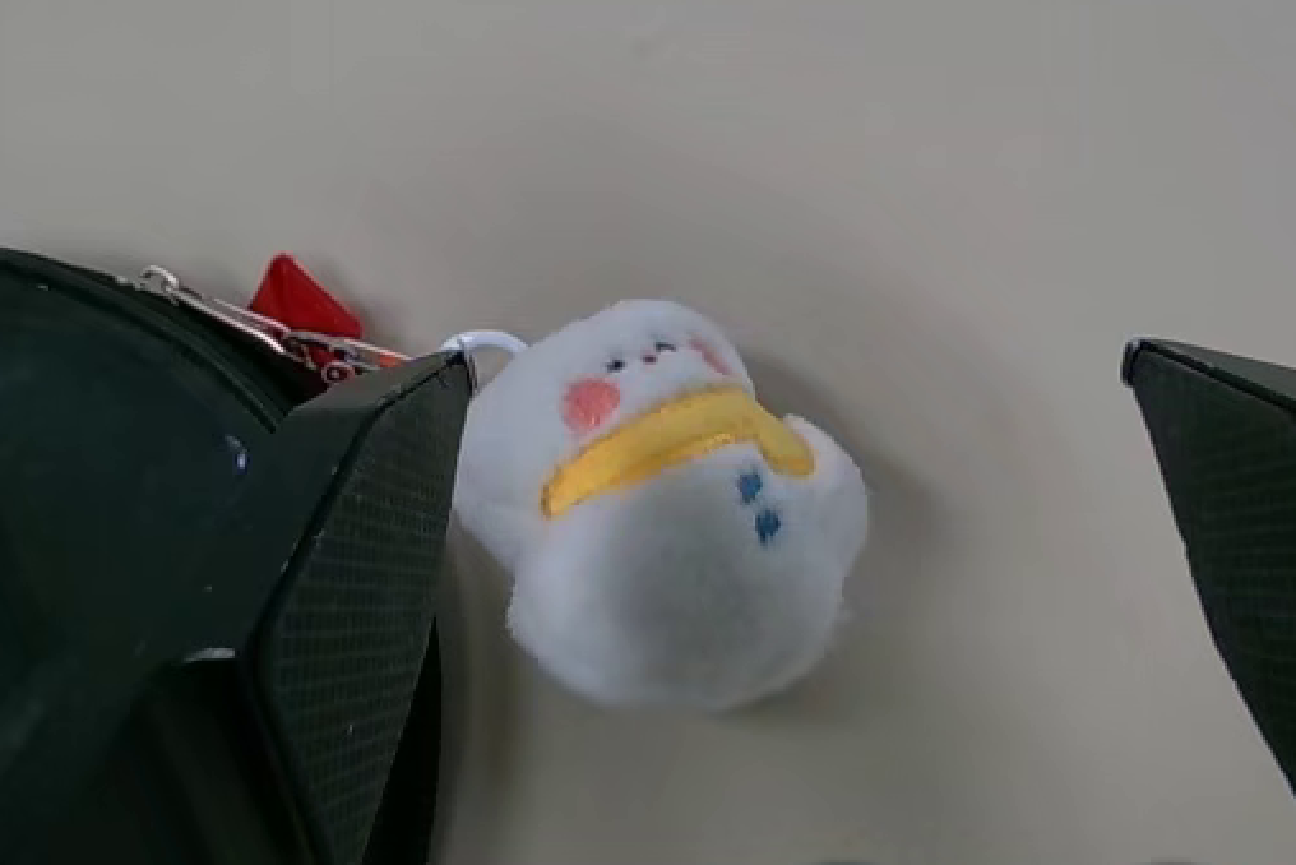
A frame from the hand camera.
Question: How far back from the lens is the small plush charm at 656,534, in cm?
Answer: 13.5 cm

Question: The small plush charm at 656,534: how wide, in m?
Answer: 0.063 m

